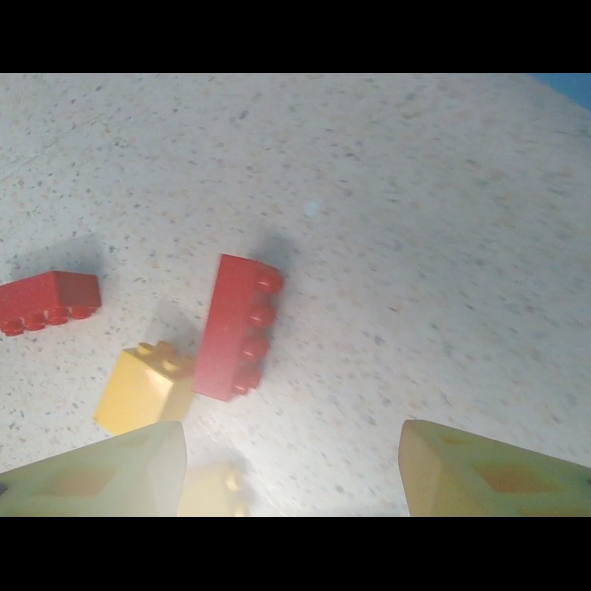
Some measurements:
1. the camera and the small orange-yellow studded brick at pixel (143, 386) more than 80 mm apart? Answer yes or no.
Yes.
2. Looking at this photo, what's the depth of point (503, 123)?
182 mm.
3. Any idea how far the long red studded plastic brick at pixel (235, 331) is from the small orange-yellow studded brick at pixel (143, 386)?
51 mm.
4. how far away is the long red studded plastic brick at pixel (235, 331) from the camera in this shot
173 mm.
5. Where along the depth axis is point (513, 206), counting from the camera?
180 mm.
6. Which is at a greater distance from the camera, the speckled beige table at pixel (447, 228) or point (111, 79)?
Point (111, 79).
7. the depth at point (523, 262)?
178 mm.
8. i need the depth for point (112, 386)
185 mm.
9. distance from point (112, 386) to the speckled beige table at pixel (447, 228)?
173 mm.
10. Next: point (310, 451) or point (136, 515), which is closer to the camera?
Point (136, 515).
